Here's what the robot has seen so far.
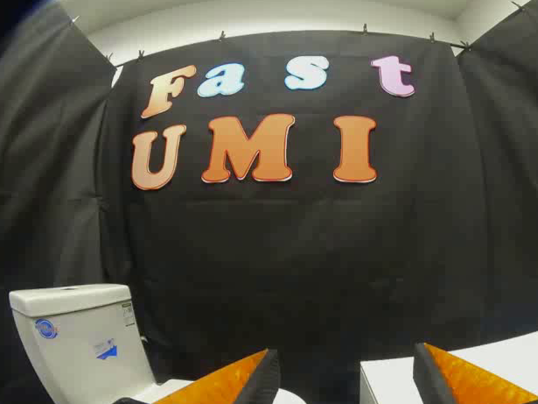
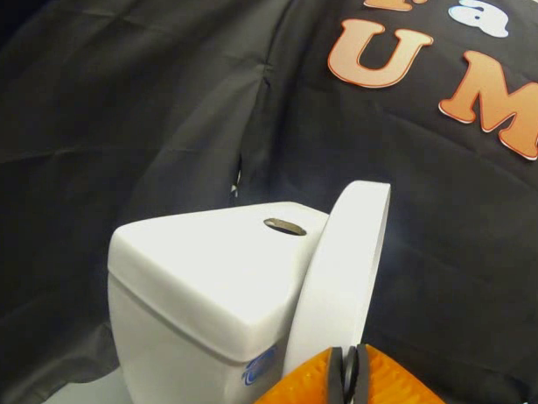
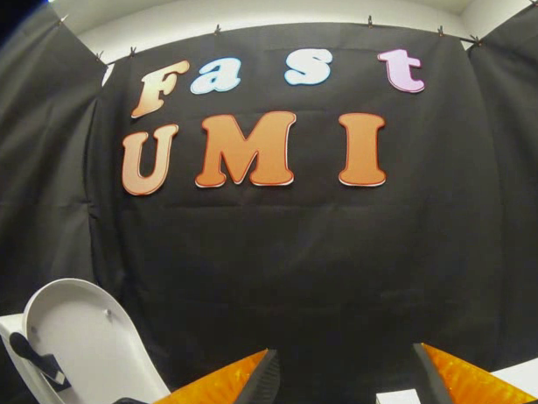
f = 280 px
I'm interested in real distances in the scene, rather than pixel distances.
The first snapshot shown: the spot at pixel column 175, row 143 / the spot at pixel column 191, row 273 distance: 0.75 m
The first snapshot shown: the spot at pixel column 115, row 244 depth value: 1.46 m
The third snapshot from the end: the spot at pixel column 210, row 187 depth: 1.32 m
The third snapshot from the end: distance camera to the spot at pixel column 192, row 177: 1.36 m
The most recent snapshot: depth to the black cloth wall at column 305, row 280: 1.04 m
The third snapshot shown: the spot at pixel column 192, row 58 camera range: 1.39 m
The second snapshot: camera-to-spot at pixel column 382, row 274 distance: 1.00 m
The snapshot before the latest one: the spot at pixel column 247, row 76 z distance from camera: 1.13 m
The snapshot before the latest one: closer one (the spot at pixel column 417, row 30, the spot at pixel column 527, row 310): the spot at pixel column 527, row 310
